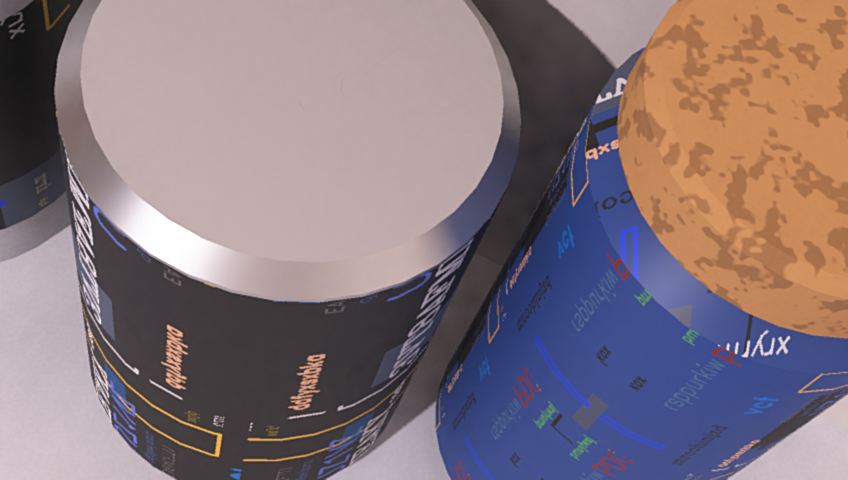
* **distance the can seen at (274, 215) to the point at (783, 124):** 7.3 centimetres
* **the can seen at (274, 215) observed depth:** 17.1 centimetres
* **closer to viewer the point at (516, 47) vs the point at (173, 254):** The point at (173, 254)
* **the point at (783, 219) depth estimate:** 15.3 centimetres
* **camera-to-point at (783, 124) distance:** 16.1 centimetres
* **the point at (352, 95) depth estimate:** 18.4 centimetres
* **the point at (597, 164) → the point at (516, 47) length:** 6.6 centimetres
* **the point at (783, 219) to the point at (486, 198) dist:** 4.7 centimetres
